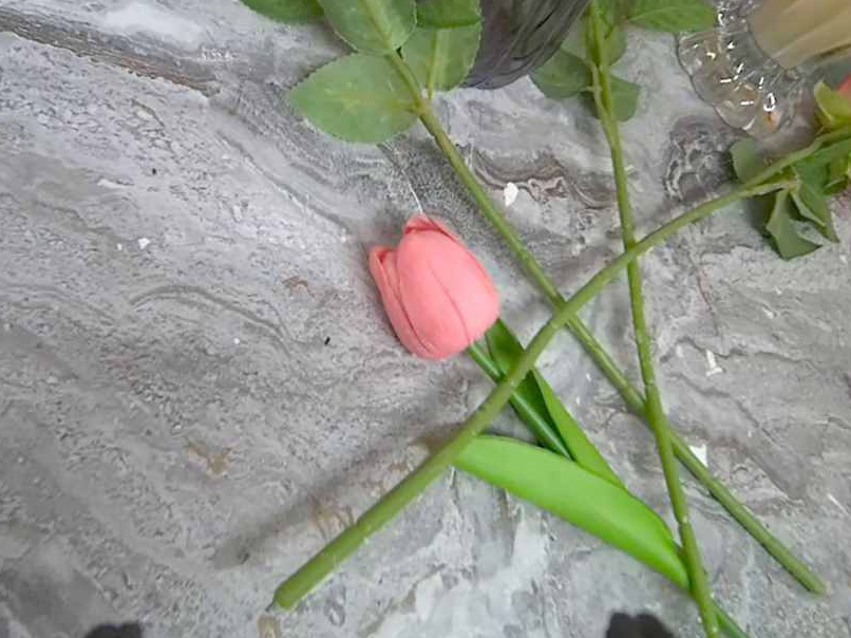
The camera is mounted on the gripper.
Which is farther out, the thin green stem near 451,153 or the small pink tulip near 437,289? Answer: The thin green stem.
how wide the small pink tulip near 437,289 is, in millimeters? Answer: About 34 mm.
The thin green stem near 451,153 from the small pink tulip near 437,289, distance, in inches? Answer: About 2.8 in.
